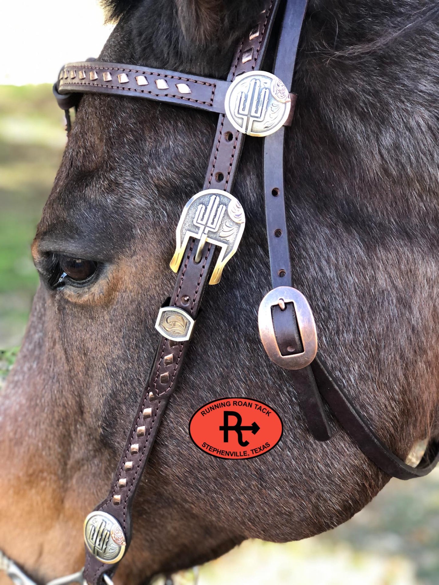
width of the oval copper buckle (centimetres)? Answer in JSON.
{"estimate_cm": 3.4}

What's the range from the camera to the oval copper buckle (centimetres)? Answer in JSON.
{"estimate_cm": 50.9}

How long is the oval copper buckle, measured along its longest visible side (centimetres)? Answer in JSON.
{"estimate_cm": 5.2}

